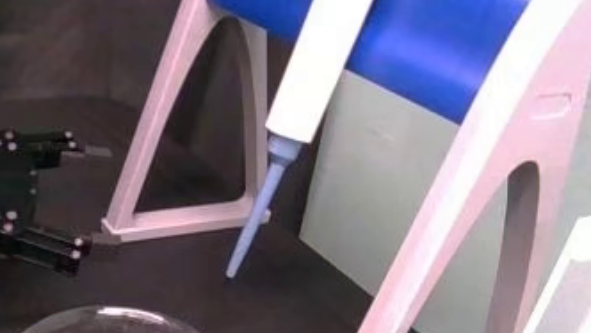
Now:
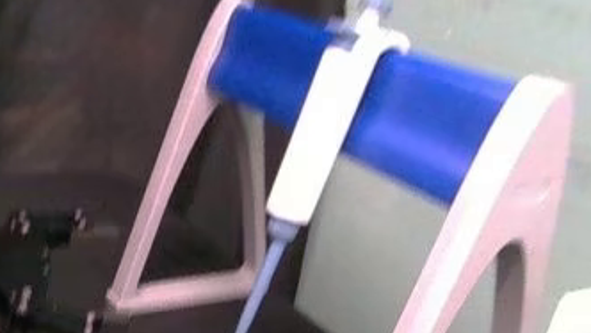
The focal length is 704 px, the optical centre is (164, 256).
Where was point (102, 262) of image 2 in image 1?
[98, 190]
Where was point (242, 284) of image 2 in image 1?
[244, 212]
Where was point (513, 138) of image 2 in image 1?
[534, 45]
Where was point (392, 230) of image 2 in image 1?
[400, 163]
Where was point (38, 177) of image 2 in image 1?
[34, 103]
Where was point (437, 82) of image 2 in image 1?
out of view
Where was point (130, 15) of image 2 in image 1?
out of view
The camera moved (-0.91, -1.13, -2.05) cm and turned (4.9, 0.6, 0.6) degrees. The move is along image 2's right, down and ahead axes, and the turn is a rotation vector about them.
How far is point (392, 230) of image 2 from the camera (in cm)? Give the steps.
Same point in image 1: (400, 163)
Lens distortion: small
Corrected for the turn = (400, 163) rotated by (-4.9, -0.6, -0.6) degrees = (389, 222)
Shift in y = 222 - 230 = -8 px, too small to triangulate
Estimated depth: about 92.7 cm
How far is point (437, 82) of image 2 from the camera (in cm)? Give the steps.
Same point in image 1: out of view, so can't triangulate
Estimated depth: about 38.3 cm
